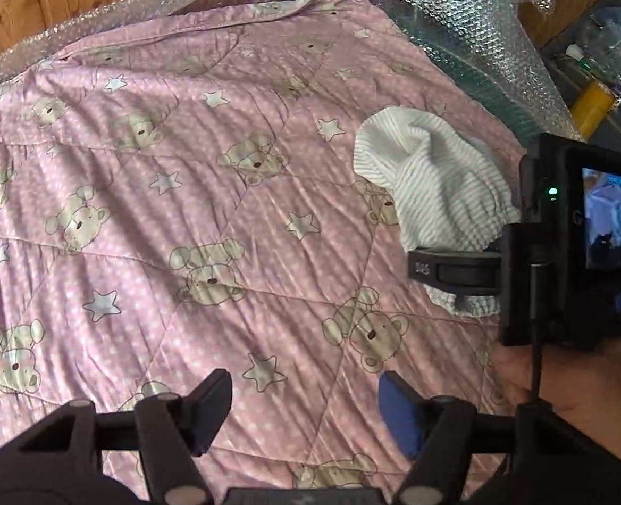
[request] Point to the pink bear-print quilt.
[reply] (143, 225)
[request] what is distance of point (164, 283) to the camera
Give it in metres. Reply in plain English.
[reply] 0.287 m.
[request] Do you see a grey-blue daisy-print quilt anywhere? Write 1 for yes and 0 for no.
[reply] 0
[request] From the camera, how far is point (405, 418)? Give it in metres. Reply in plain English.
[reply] 0.103 m from the camera.
